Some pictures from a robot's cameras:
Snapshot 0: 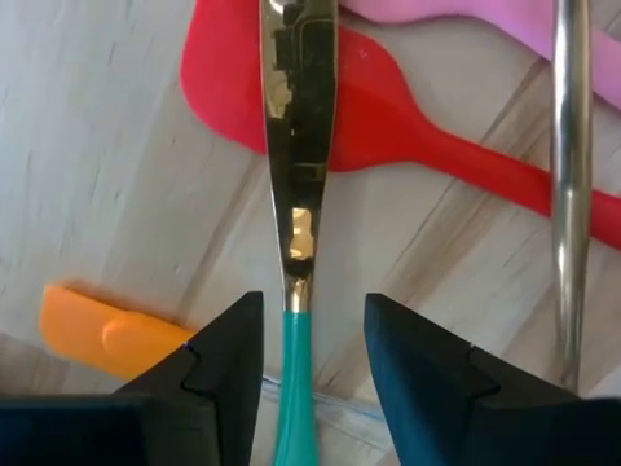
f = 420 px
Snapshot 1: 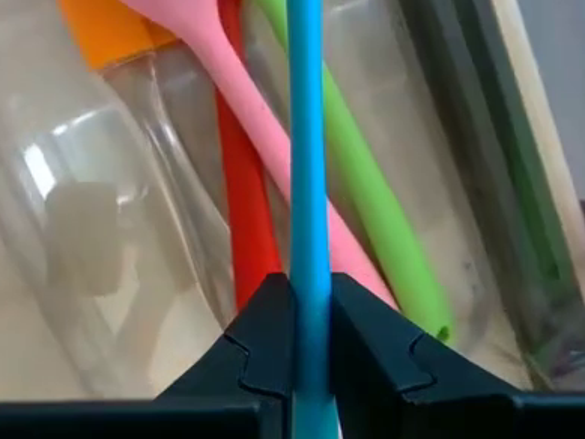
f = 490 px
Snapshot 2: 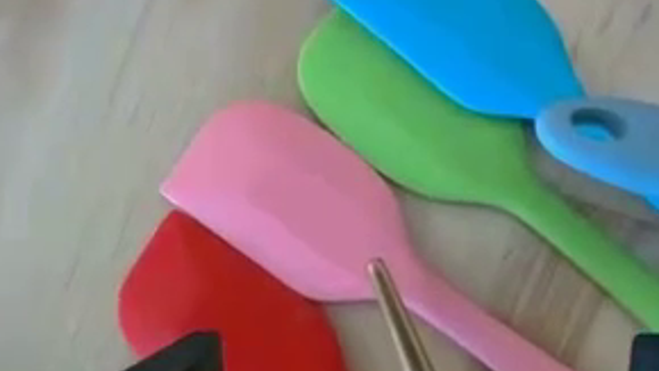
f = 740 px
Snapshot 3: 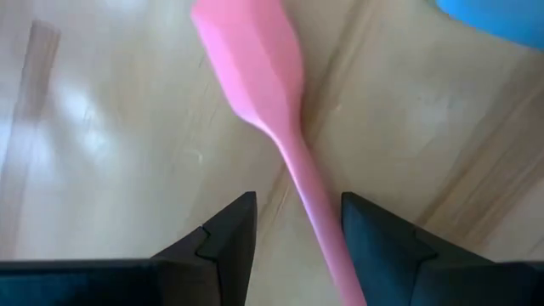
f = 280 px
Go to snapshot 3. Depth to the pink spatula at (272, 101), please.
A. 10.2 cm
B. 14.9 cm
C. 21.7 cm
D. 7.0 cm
A
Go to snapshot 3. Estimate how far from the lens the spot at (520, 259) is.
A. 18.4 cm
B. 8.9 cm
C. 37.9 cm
B
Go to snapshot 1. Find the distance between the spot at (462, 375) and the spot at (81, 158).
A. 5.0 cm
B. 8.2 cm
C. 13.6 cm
C
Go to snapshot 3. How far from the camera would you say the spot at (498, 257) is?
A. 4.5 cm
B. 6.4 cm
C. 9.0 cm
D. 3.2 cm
C
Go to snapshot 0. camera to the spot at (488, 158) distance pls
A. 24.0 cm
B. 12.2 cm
B
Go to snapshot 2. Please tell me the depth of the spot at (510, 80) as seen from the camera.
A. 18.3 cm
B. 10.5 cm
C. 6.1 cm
A
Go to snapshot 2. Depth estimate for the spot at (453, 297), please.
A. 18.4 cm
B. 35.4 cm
A
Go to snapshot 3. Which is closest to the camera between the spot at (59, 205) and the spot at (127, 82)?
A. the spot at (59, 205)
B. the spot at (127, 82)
B
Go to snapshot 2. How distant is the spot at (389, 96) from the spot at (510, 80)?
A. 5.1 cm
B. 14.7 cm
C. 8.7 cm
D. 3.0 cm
D
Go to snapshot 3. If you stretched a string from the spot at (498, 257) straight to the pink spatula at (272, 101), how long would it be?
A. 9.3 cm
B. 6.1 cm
A
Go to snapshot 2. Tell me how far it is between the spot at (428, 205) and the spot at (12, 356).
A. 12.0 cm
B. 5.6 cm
A
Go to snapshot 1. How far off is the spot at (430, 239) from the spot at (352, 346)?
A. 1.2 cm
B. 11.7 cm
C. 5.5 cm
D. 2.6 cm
B
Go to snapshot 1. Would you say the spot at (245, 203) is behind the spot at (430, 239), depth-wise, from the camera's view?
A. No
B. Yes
A
